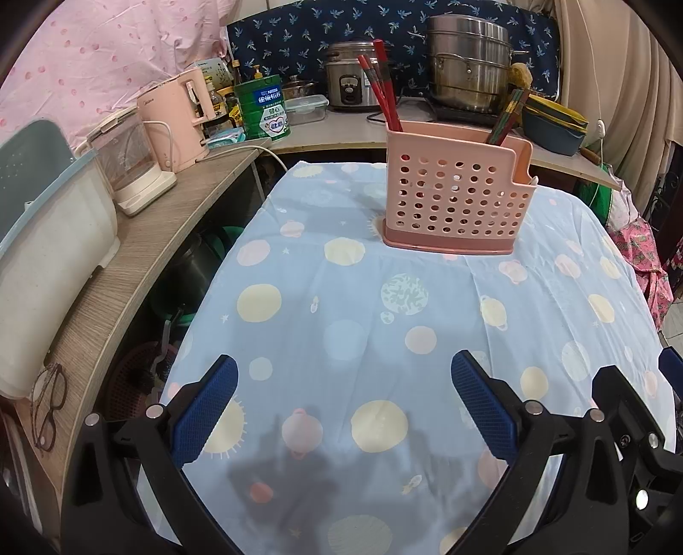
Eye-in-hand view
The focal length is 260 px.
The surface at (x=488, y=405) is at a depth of 7.3 cm.
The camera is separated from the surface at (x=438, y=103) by 66.5 cm.
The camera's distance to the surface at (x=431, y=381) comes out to 21.1 cm.
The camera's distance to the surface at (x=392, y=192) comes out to 27.8 cm.
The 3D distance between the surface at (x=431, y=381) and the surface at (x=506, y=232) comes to 21.1 cm.
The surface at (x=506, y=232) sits 28.4 cm from the camera.
